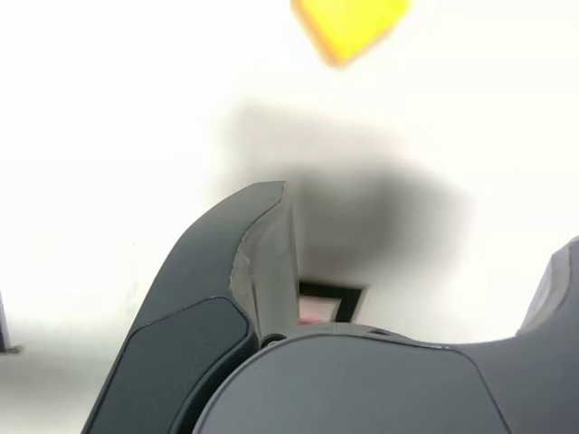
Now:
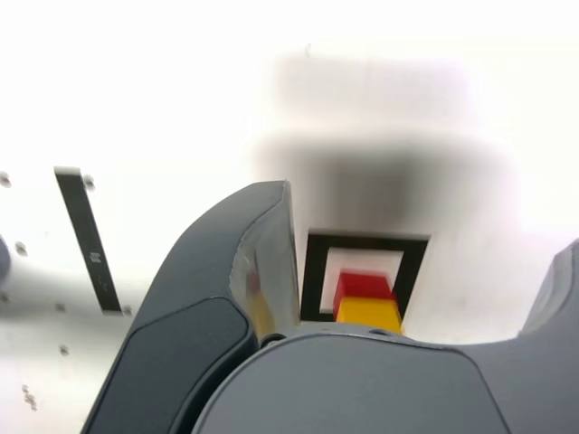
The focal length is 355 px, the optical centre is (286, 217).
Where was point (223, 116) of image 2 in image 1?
[158, 137]
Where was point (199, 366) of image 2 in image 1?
on the gripper
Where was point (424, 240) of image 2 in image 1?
[359, 289]
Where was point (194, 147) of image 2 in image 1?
[123, 168]
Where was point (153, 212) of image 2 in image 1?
[65, 237]
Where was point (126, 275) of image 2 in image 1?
[20, 312]
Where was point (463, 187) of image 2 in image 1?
[403, 236]
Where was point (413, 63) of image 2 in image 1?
[361, 108]
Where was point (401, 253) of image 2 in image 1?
[339, 301]
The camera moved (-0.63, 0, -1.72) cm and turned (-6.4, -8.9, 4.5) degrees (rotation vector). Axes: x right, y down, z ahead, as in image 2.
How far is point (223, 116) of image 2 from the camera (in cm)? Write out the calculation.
Match in image 1: (158, 137)
Lens distortion: small
With the camera's turn undone = (158, 137) rotated by (6.4, 8.9, -4.5) degrees = (207, 107)
Shift in x = 207 − 223 = -16 px
Pixels from centre = 207 − 286 = -79 px
Depth = (focal length × move right − pixels from centre × move ahead) ÷ shift = (355 × (-0.63) − (-79) × (-1.72)) ÷ (-16) = (-223.65 − 135.88) ÷ (-16) = -359.53 ÷ (-16) = 22.5 cm
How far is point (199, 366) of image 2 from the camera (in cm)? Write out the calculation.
Match in image 1: it moves with the camera, so can't triangulate
Estimated depth ≈ 6.2 cm
